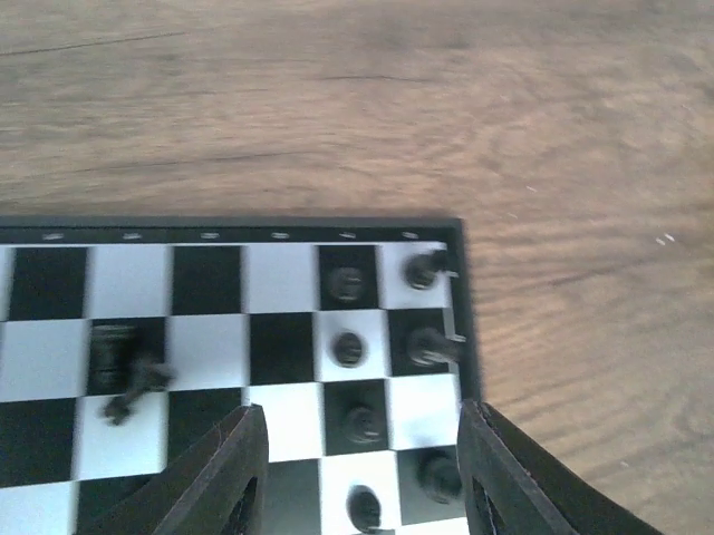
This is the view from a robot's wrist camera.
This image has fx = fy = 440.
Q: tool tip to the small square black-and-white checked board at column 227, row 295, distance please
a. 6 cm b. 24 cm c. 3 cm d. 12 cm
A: d. 12 cm
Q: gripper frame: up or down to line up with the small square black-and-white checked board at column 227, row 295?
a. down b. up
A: a. down
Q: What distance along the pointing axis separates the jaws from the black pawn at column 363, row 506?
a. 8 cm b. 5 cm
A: b. 5 cm
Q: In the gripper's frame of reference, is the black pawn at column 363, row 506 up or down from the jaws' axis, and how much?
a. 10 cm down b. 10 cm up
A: a. 10 cm down
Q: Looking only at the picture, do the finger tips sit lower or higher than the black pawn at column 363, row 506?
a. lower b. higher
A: b. higher
